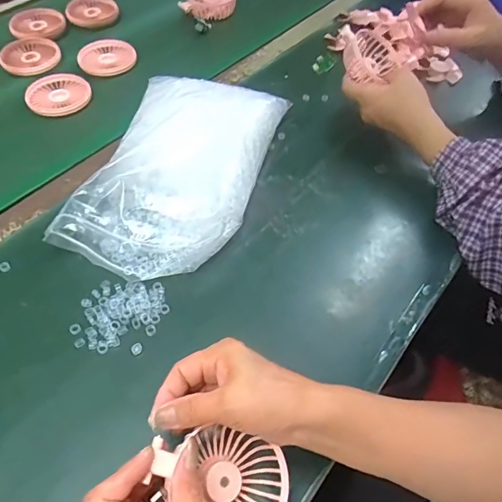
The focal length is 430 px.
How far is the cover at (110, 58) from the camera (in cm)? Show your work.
Opposite edges: (77, 58), (137, 58)
Real size ≈ 9.4 cm
Size in the image = 137 - 77 = 60 px
Depth = focal length · real size / size in the image = 430 · 9.4 / 60 = 67.4 cm
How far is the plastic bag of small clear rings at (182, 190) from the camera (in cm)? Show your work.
Opposite edges: (238, 85), (110, 271)
Real size ≈ 26.4 cm
Size in the image = √((238 - 110)² + (271 - 85)²) = 226 px
Depth = focal length · real size / size in the image = 430 · 26.4 / 226 = 50.2 cm
